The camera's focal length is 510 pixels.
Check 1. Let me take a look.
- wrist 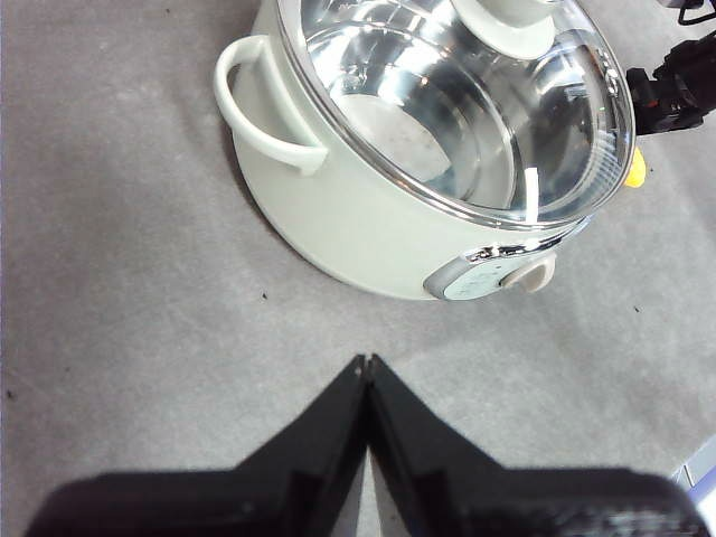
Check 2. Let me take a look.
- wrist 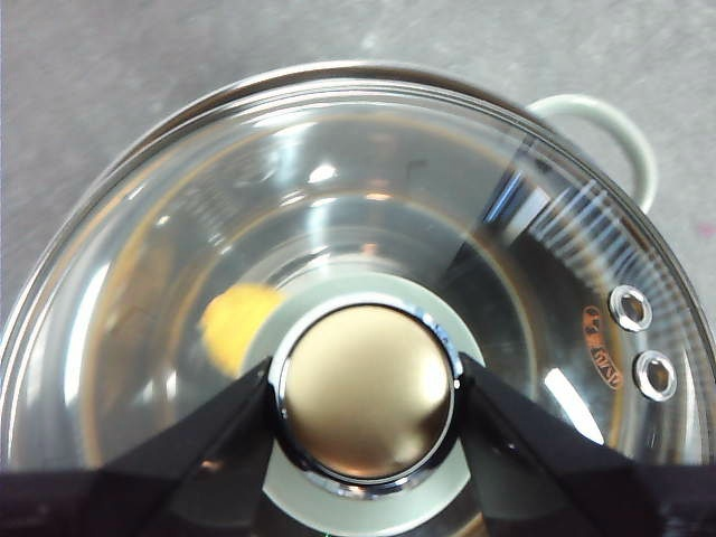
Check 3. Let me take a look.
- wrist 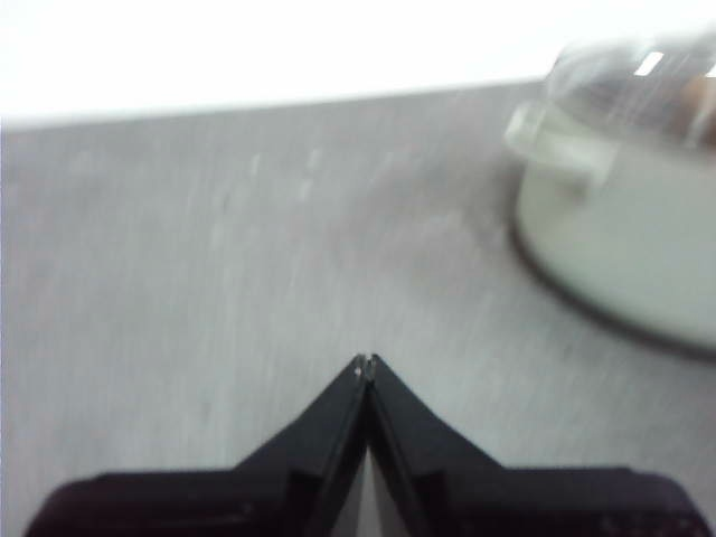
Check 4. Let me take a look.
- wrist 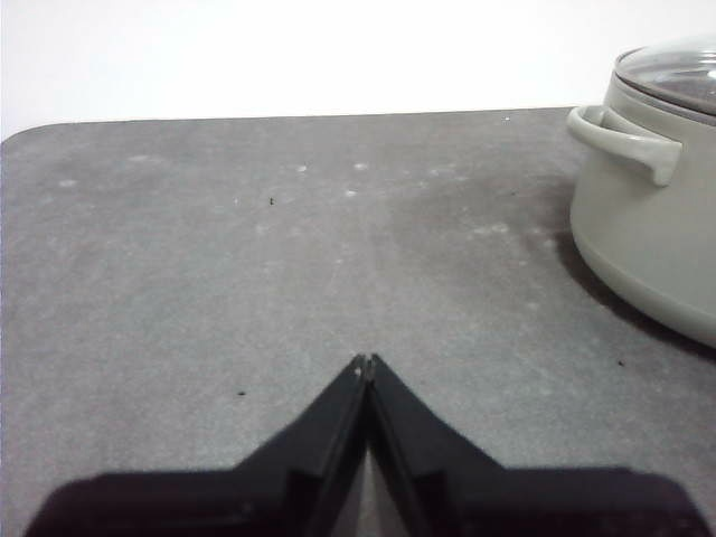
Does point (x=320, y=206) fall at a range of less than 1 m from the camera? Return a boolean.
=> true
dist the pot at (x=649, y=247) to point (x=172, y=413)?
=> About 0.283 m, straight-line.
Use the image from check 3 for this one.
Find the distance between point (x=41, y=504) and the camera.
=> Roughly 0.252 m.
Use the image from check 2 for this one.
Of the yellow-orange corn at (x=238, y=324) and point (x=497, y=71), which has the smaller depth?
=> I'd say the yellow-orange corn at (x=238, y=324).
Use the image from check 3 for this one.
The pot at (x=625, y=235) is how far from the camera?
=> It's 0.286 m away.
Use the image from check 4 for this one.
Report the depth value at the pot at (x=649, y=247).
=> That's 0.297 m.
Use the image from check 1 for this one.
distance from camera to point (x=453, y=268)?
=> Roughly 0.297 m from the viewpoint.
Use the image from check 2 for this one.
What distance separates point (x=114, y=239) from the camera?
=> Roughly 0.161 m.
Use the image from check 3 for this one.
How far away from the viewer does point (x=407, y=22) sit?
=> I'd say 0.703 m.
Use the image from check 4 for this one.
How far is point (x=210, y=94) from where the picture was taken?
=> 0.713 m from the camera.
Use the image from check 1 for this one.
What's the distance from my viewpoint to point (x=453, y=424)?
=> Close to 0.365 m.
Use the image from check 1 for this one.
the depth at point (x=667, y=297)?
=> 0.503 m, roughly.
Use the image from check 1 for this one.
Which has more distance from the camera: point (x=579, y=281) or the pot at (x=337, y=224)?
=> Point (x=579, y=281), I'd say.
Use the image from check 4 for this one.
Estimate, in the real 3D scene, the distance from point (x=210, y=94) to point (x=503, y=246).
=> Roughly 0.497 m in a straight line.
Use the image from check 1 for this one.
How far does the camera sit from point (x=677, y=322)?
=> The depth is 0.495 m.
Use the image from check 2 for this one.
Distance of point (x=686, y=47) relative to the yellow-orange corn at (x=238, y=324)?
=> Roughly 0.410 m in a straight line.
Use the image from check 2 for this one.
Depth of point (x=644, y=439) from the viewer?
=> About 0.168 m.
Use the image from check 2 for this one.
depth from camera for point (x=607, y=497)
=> It's about 0.062 m away.
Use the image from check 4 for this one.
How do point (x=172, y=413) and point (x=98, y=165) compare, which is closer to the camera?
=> Point (x=172, y=413) is the nearer one.
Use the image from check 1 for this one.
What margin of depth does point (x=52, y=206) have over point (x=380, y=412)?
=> Depth difference is 0.217 m.
